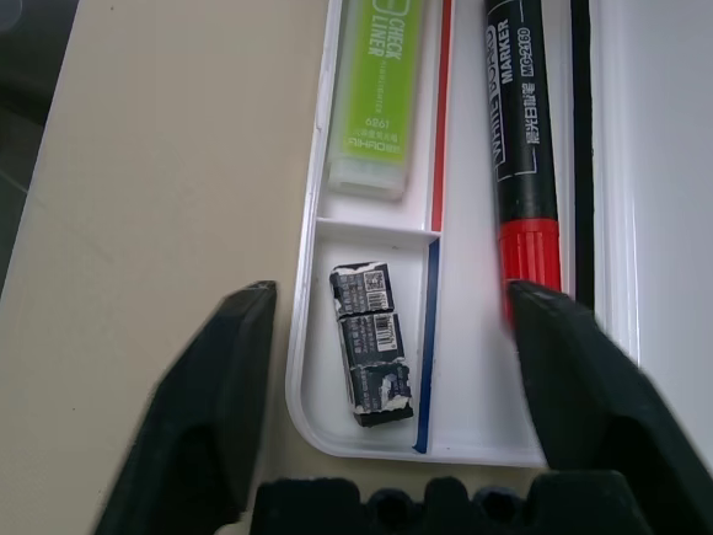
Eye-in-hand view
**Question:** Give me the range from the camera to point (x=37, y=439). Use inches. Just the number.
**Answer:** 4.8

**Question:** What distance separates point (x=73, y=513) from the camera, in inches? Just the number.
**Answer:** 4.8

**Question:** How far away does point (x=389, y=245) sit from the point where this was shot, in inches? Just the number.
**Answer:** 5.7

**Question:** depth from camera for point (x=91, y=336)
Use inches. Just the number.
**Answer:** 5.1

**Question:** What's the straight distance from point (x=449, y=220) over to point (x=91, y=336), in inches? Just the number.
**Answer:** 4.2

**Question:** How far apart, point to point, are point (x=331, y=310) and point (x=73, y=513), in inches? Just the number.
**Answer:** 3.3

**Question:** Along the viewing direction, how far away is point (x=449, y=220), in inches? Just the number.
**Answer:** 5.9

